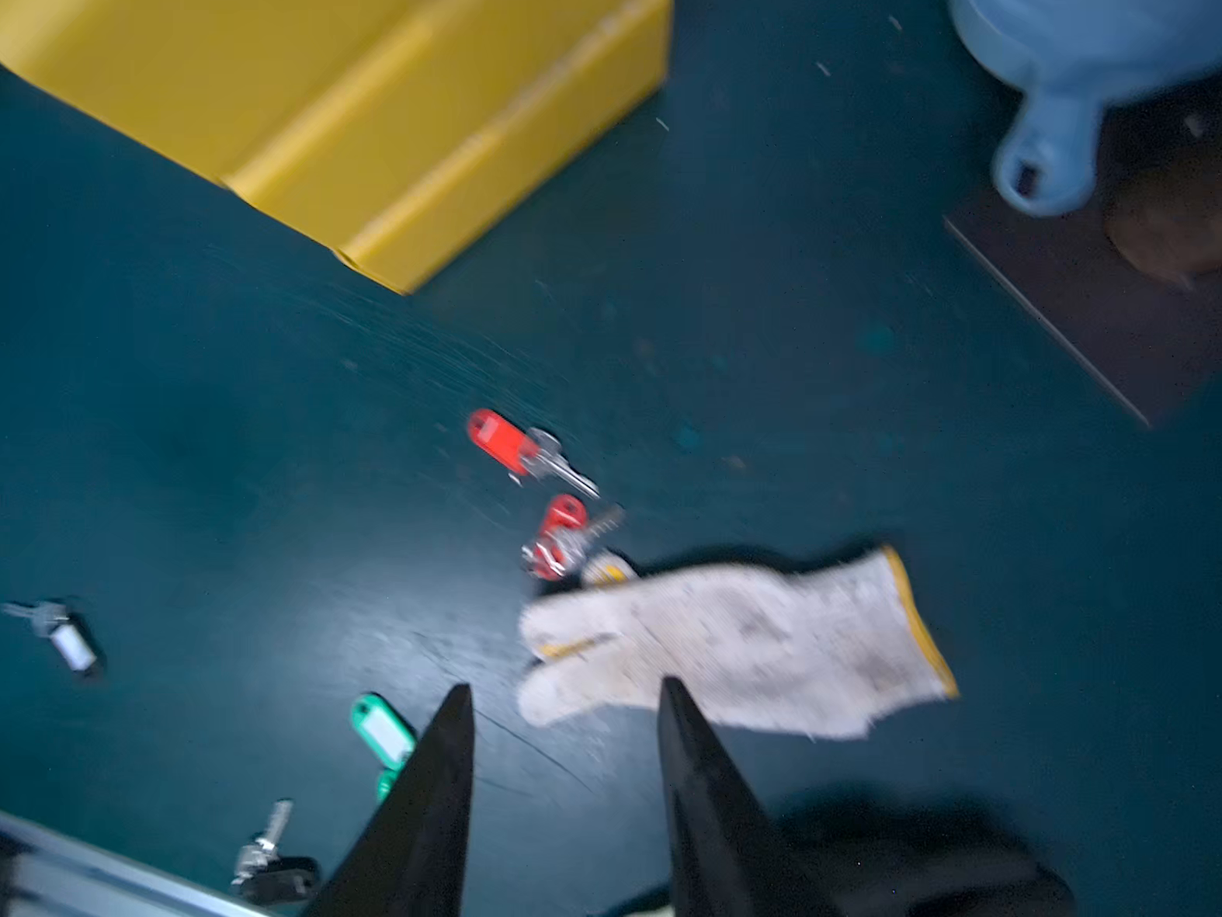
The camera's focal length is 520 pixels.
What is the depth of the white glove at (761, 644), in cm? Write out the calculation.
Real span ≈ 22.0 cm
Edge pixels: (528, 650), (933, 640)
Apparent span = sqrt((933 - 528)^2 + (650 - 640)^2) = 405 px
Distance = focal length * real span / apparent span = 520 * 22.0 / 405 = 28.2 cm
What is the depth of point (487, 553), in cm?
32.6
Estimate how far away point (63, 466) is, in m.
0.380
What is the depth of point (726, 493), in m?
0.304
